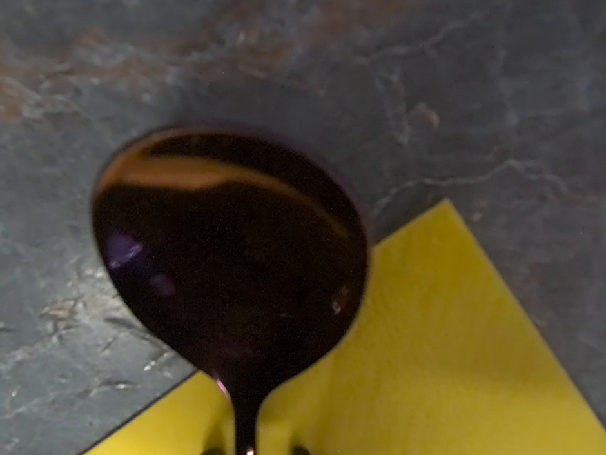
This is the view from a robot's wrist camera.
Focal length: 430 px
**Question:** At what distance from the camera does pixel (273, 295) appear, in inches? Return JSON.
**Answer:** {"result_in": 3.0}

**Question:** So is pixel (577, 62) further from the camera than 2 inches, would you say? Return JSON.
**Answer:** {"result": true}

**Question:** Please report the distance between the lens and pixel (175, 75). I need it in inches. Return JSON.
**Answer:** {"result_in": 2.5}

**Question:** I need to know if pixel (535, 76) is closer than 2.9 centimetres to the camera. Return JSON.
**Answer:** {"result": false}

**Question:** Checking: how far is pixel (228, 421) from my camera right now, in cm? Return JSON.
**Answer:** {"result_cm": 9.0}

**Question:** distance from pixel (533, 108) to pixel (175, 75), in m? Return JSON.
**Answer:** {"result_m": 0.053}

